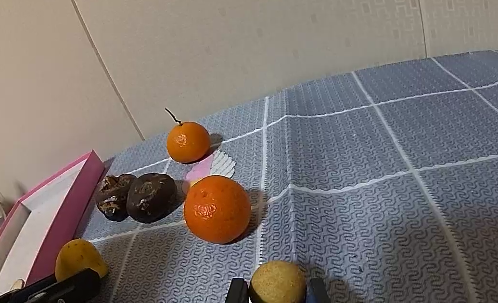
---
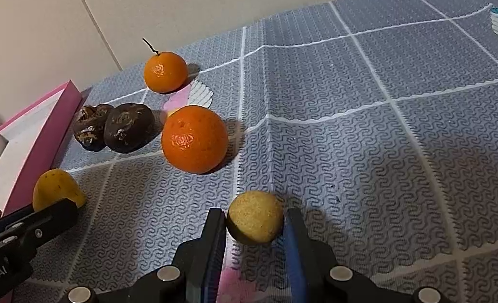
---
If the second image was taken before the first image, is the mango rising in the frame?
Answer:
no
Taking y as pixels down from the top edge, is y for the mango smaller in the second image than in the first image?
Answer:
yes
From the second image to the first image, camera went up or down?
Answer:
up
